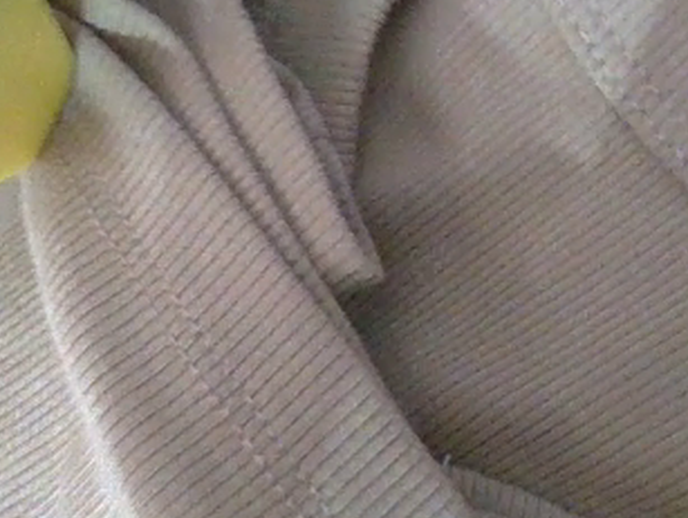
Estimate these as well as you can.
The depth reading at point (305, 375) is 10.0 cm.
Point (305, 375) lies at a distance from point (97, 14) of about 5.3 cm.
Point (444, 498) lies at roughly 9.7 cm from the camera.
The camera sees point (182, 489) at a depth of 9.9 cm.
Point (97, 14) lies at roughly 11.4 cm from the camera.
